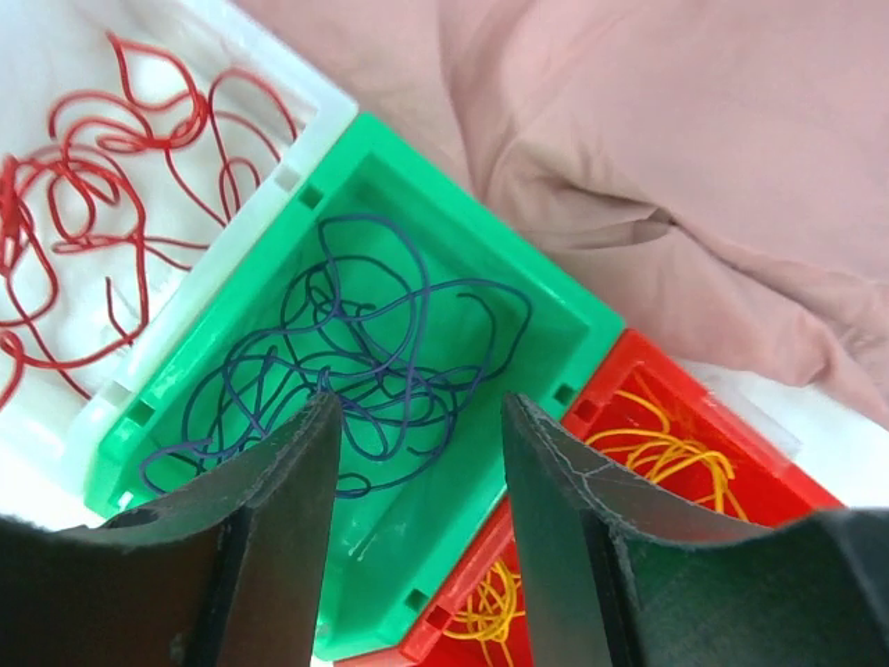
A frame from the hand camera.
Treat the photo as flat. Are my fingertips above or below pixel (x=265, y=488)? above
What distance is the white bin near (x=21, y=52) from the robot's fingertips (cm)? 19.7 cm
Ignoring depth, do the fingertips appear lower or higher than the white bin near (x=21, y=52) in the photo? lower
